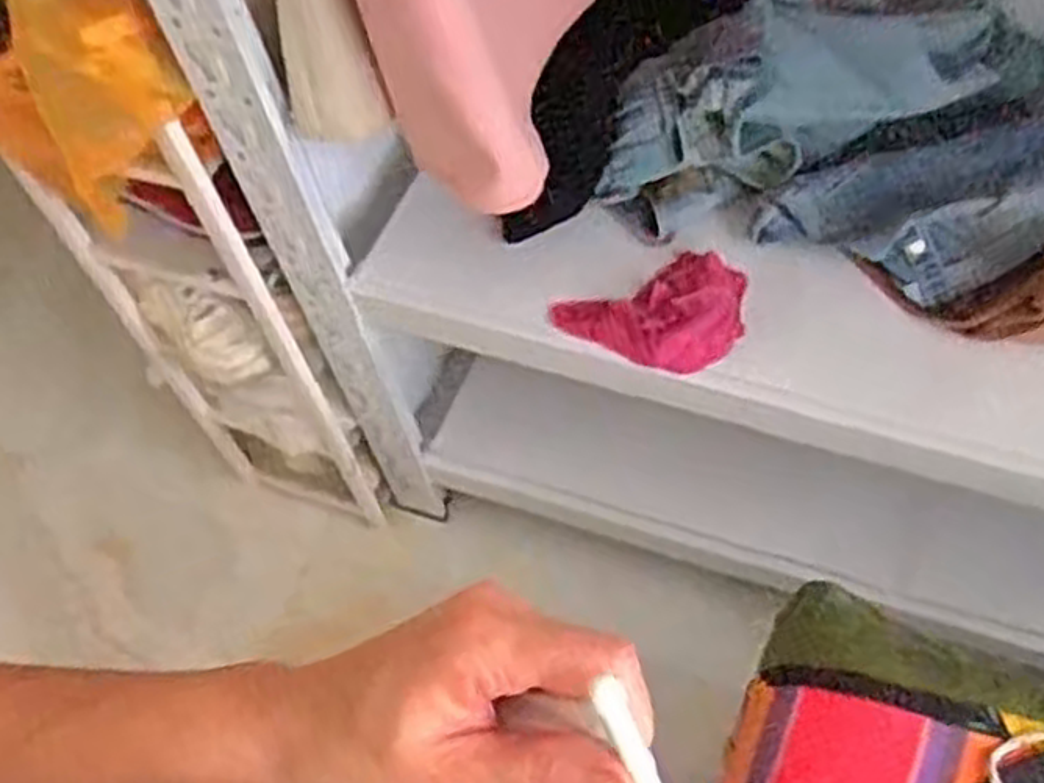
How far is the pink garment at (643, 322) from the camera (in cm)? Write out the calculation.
Edge pixels: (576, 338), (743, 272)
Real span ≈ 18.5 cm
Span in pixels = √((743 − 576)² + (338 − 272)²) = 180 px
Focal length ≈ 1080 px
Distance from the camera = focal length × real span ÷ span in pixels = 1080 × 18.5 ÷ 180 = 111.0 cm
